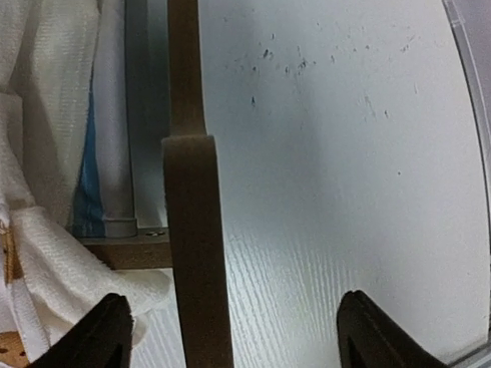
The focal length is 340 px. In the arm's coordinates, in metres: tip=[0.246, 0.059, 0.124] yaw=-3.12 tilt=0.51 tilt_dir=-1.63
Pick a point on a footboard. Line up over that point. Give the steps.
Footboard: pixel (194, 246)
Spot straight below the gripper: (227, 224)
Offset right in the image ~ -0.013 m
Offset up in the image ~ 0.017 m, ignoring height (the point only appears below the landing spot because of the viewpoint)
Image right, in the arm's axes = (cos(yaw), sin(yaw)) = (cos(-3.12), sin(-3.12)) = (-1.000, -0.022)
Image up, in the arm's axes = (-sin(yaw), cos(yaw)) = (0.022, -1.000)
Move = offset right * image right + offset up * image up = -0.013 * (-1.000, -0.022) + 0.017 * (0.022, -1.000) = (0.013, -0.017) m
New position = tip + move = (0.246, 0.059) + (0.013, -0.017) = (0.259, 0.042) m
Length of the move = sqrt(0.013**2 + (-0.017)**2) = 0.021 m
Lined up before moving (within 0.02 m)? 0.021 >= 0.02, so no
